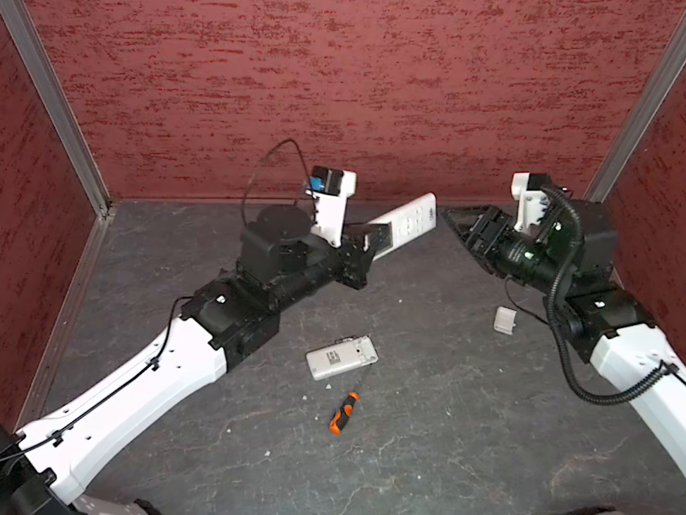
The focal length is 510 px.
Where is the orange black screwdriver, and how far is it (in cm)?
(344, 412), 88.7 cm
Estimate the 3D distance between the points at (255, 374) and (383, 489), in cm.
30.0
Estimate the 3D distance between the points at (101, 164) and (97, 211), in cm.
13.4
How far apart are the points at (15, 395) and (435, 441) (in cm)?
75.8
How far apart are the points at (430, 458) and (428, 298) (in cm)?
32.7
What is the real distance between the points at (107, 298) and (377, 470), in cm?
63.5
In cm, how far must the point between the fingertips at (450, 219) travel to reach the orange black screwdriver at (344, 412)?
38.3
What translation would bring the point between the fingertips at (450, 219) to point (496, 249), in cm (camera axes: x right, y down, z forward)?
4.0, 4.5, -8.4
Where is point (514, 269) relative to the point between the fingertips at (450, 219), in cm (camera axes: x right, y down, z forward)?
5.9, 7.1, -9.6
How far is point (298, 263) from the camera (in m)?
0.540
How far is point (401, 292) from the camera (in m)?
1.077
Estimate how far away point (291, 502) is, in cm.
81.1
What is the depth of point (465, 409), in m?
0.913
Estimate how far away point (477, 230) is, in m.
0.670
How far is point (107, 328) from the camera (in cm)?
100.7
